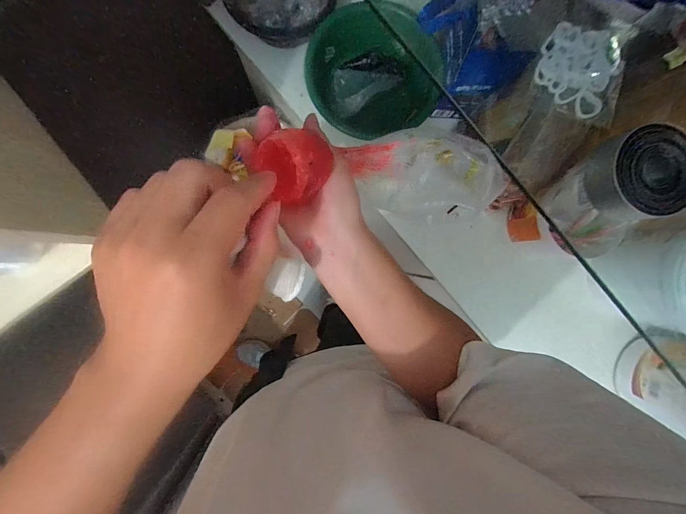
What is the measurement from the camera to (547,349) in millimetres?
785

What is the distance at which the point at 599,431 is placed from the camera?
19.8 cm

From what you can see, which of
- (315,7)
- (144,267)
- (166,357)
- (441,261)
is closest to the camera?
(144,267)

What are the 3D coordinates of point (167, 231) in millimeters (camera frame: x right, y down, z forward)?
(-77, -11, 136)

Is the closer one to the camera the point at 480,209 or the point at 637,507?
the point at 637,507

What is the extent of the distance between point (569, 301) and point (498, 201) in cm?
29.1

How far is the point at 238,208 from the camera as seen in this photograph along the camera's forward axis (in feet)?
0.481

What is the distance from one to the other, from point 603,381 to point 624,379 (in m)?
0.060

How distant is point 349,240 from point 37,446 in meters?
0.208

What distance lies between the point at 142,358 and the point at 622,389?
0.884m

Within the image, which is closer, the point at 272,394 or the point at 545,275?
the point at 272,394

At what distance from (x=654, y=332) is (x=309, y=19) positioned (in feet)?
2.823

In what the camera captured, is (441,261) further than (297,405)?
Yes

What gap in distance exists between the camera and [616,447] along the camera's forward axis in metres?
0.187

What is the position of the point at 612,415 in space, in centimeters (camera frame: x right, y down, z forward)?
(17.7, 10.4, 20.4)

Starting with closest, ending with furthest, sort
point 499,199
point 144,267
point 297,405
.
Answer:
point 144,267
point 297,405
point 499,199

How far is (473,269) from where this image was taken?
685 millimetres

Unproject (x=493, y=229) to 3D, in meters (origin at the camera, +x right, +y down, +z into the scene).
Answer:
(0.314, -0.057, 0.647)

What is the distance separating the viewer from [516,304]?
0.688 metres

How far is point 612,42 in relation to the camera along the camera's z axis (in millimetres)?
335

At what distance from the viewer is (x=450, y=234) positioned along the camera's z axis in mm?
667

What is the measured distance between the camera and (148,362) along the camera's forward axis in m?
0.150

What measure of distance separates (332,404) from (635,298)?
645 millimetres
